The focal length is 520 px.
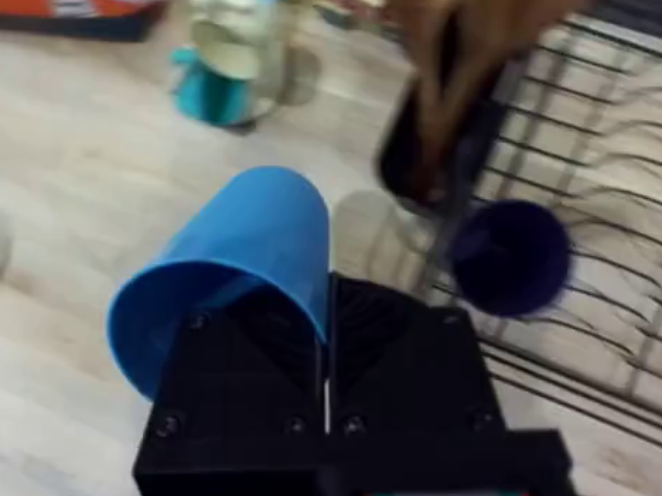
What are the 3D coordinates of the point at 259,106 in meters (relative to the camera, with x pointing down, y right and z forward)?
(-0.129, -0.065, 0.467)

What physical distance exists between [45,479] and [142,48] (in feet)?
1.38

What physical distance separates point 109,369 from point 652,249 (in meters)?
0.49

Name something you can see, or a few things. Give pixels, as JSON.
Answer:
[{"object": "light blue cup", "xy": [231, 272]}]

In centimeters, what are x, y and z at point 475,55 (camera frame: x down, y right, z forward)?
(-10.7, 8.1, 28.9)

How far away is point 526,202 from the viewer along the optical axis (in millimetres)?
328

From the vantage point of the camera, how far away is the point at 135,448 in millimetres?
477

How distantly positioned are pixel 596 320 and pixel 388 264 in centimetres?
17.9

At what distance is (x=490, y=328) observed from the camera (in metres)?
0.45

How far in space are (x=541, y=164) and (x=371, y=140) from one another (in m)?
0.15

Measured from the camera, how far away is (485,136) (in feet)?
1.39

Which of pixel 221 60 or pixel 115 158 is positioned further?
pixel 115 158

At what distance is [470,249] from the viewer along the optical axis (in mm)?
437

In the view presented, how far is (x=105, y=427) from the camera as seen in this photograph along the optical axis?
48.0cm

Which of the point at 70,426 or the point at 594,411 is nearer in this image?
the point at 594,411

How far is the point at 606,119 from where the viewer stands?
443 millimetres

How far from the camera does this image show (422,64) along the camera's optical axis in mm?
322
